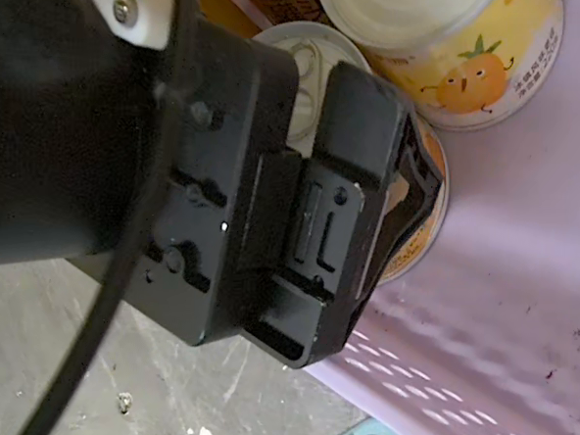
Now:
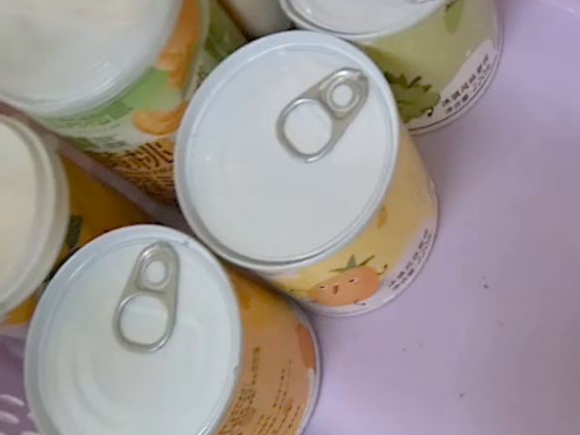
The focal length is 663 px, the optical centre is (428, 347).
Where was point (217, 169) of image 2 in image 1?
out of view
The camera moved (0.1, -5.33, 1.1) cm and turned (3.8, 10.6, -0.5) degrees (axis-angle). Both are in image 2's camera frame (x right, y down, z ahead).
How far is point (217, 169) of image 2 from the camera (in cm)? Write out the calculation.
Same point in image 1: out of view, so can't triangulate
Depth: about 21.3 cm
